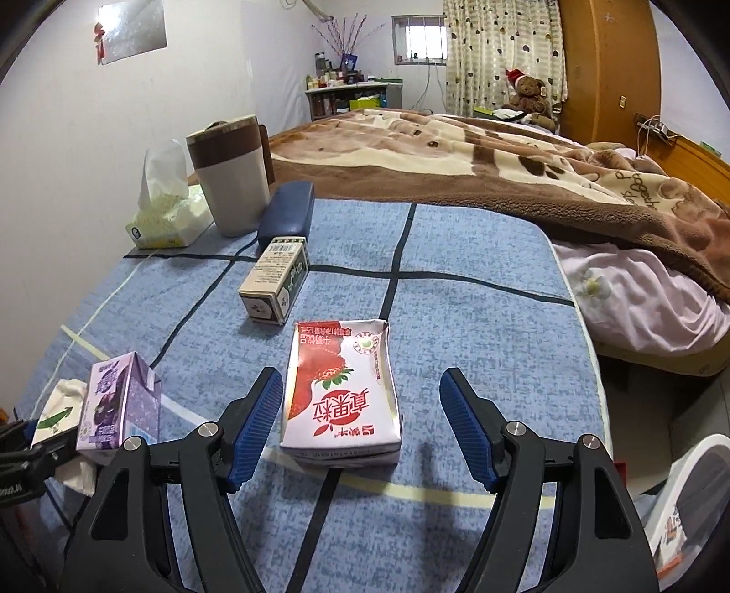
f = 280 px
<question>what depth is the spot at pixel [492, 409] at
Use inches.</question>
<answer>3.2 in</answer>
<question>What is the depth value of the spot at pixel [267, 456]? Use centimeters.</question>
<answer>12.7 cm</answer>
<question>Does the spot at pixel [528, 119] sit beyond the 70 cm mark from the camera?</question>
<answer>Yes</answer>
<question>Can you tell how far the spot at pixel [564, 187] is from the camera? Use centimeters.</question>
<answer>48.8 cm</answer>
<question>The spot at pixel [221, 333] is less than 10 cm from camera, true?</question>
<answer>No</answer>
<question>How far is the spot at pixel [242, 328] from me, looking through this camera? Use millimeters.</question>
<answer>196 mm</answer>
